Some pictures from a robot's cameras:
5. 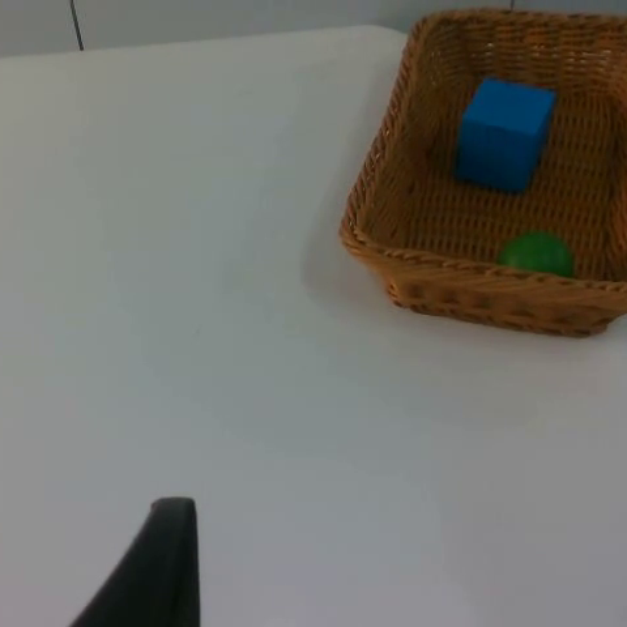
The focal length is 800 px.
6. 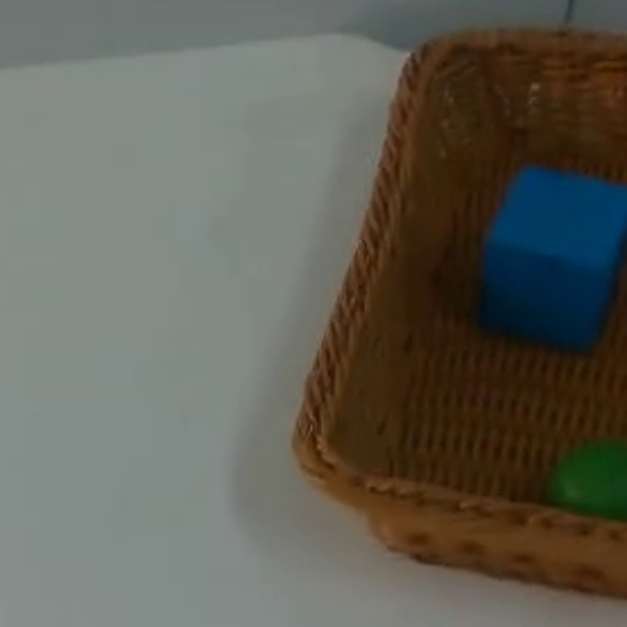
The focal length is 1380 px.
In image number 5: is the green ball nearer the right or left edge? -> right
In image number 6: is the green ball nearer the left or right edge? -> right
